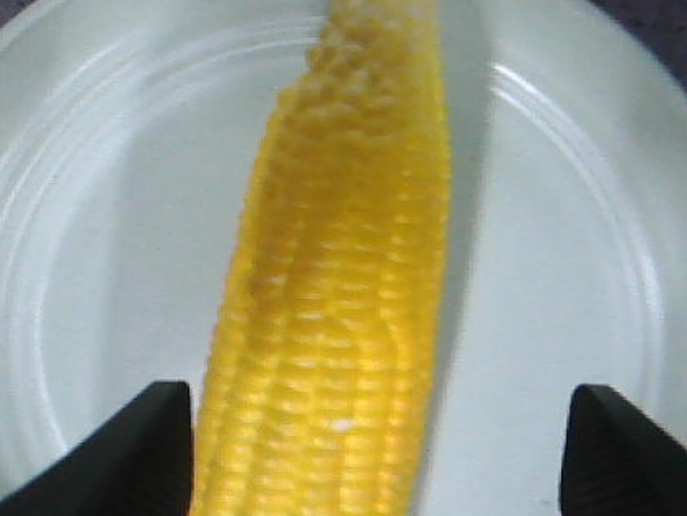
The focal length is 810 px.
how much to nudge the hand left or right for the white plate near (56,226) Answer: Left by 0.073m
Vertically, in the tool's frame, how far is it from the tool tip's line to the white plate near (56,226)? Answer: Up by 0.008m
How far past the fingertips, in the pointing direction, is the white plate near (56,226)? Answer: 0.071m
